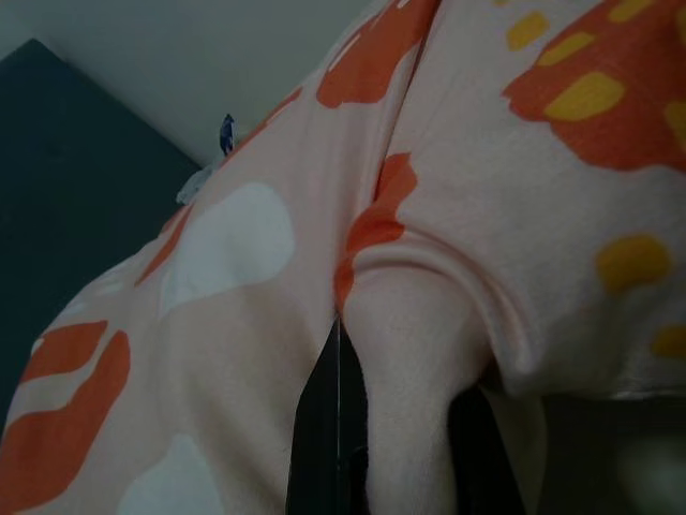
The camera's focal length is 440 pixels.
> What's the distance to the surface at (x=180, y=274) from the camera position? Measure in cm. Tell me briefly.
In this image, the depth of the surface at (x=180, y=274) is roughly 13.5 cm.
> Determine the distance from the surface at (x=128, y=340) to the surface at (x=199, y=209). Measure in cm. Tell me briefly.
Measured in 3D, the distance from the surface at (x=128, y=340) to the surface at (x=199, y=209) is 5.0 cm.
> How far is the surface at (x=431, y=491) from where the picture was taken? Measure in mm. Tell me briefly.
From the viewpoint of this photo, the surface at (x=431, y=491) is 60 mm away.
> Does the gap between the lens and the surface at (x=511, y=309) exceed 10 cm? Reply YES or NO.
NO
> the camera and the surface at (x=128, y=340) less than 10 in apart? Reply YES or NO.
YES
